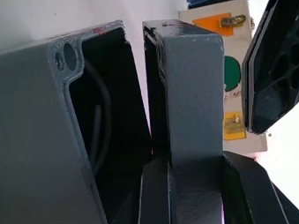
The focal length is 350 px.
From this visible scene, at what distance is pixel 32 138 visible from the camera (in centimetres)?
9.5

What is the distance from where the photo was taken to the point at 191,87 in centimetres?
9.2

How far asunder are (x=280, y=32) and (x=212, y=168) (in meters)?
0.07

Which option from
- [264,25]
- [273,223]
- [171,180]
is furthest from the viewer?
[264,25]

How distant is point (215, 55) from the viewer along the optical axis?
0.299 feet

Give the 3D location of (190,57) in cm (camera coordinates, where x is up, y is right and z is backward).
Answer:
(1.4, 1.0, -9.1)

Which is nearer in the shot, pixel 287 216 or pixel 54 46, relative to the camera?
pixel 287 216

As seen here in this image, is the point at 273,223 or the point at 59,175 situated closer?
the point at 273,223

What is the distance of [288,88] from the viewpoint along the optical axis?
13.7 centimetres

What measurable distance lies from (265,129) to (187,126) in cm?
6.0

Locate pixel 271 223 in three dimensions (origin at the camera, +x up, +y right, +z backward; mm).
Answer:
(-21, 23, -64)

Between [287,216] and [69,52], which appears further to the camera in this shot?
[69,52]

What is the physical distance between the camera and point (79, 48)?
10.5cm

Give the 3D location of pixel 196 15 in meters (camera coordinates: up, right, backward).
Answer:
(0.168, 0.081, -0.624)

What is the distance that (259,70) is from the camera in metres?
0.14

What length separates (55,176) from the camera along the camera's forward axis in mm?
97

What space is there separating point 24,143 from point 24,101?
12 mm

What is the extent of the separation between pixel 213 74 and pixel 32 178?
5.9 centimetres

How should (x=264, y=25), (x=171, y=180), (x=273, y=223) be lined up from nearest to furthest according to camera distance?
1. (x=273, y=223)
2. (x=171, y=180)
3. (x=264, y=25)

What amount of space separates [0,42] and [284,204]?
0.12 metres

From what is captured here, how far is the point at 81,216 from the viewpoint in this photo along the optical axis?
9.9 centimetres

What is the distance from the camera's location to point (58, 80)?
0.09m
